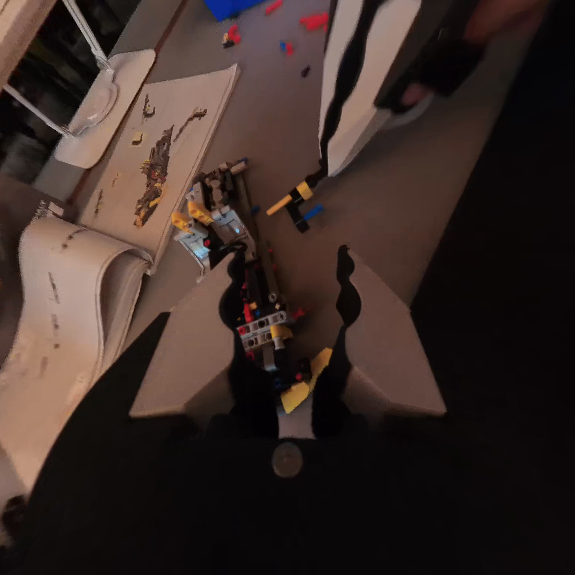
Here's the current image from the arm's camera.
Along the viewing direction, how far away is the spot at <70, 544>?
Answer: 1.6 in
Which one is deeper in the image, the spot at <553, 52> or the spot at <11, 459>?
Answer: The spot at <11, 459>
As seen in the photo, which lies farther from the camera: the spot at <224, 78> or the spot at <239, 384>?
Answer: The spot at <224, 78>
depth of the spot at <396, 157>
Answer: 7.7 in
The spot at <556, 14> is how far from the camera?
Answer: 6.2 in
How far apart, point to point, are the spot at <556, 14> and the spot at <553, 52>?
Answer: 1.3 in
